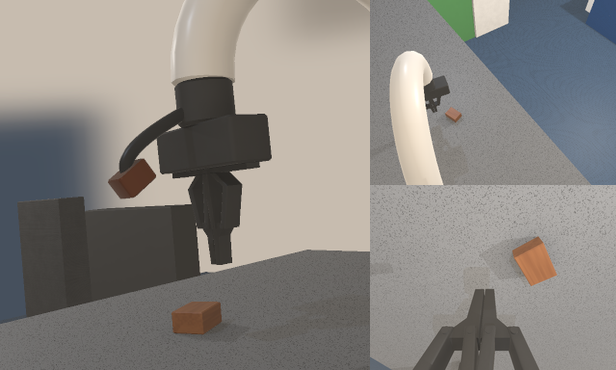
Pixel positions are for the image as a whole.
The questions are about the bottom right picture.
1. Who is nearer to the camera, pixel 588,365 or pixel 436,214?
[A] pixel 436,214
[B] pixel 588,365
[A] pixel 436,214
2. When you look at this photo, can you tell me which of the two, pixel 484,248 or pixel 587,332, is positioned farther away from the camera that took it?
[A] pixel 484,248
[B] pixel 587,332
[B] pixel 587,332
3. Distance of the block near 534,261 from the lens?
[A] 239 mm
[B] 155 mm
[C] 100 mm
[B] 155 mm
